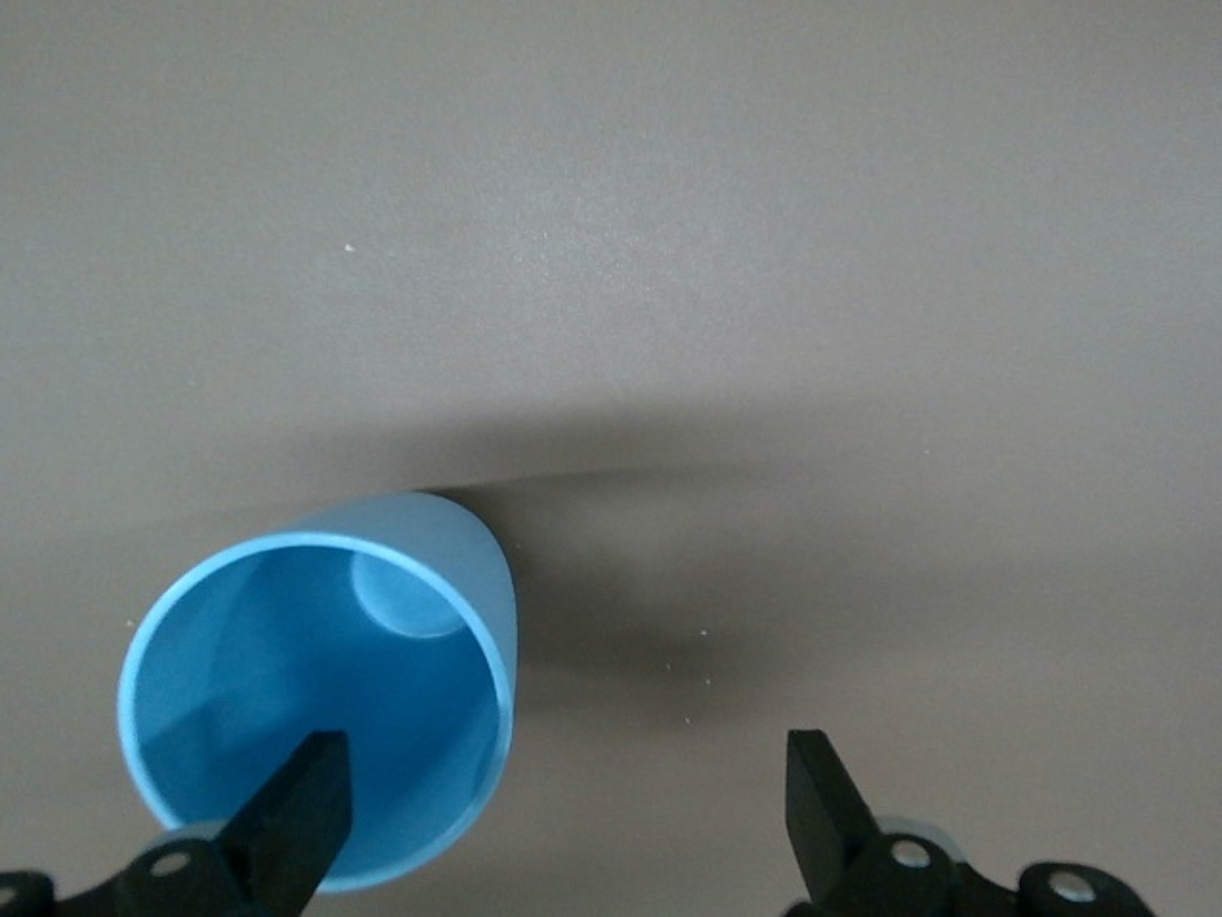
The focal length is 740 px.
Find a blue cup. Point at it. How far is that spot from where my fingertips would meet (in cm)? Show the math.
Where the fingertips would meet: pixel (570, 746), depth: about 16.4 cm
Blue cup: pixel (363, 619), depth: about 25.3 cm
Ahead = object depth - fingertip depth = 25.3 - 16.4 = 8.9 cm
Right of the fingertips: about -7.6 cm
Down from the fingertips: about -1.0 cm
Distance = sqrt(ahead^2 + right^2 + down^2) = sqrt(8.9^2 + (-7.6)^2 + (-1.0)^2) = 11.7 cm
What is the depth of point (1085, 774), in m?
0.287
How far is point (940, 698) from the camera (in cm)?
27.8
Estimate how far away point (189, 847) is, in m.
0.107
